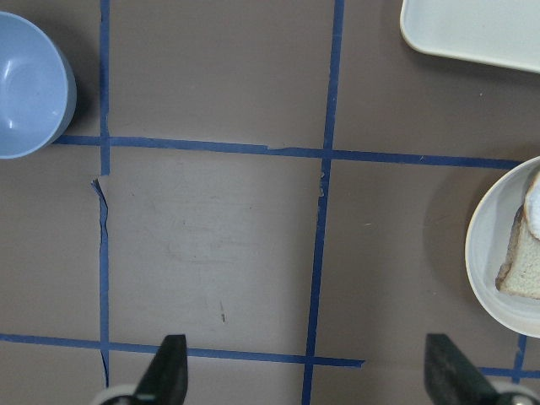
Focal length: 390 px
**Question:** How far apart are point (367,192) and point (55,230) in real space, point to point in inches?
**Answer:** 13.8 inches

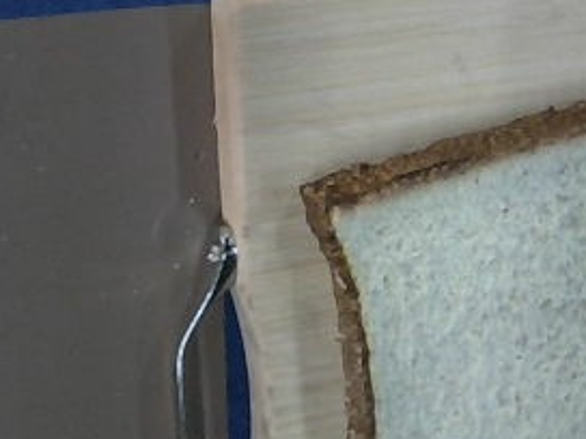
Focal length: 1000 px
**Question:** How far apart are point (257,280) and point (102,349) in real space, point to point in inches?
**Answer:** 1.9 inches

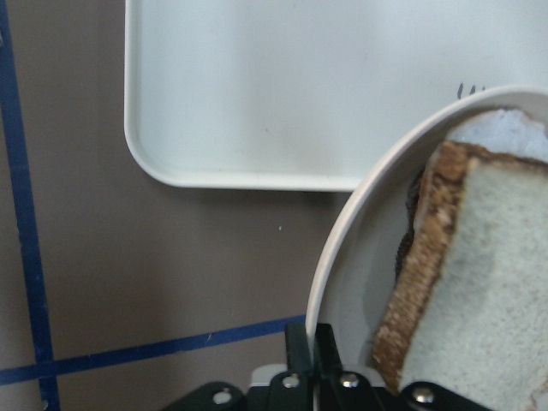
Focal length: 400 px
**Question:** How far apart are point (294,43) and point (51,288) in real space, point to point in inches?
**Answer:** 8.5 inches

